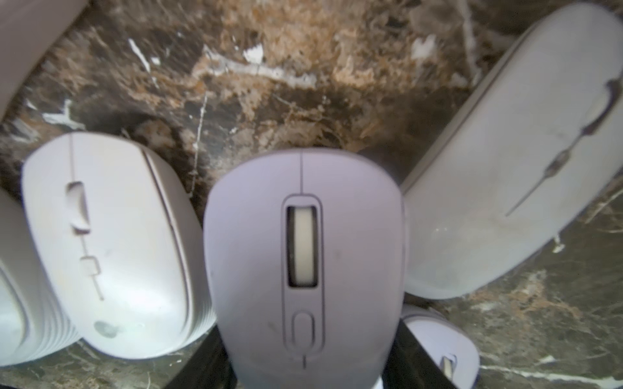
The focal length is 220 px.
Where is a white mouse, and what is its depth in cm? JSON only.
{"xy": [111, 242], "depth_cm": 7.8}
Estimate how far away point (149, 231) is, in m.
0.08
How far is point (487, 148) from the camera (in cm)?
6.8
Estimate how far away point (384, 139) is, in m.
0.09
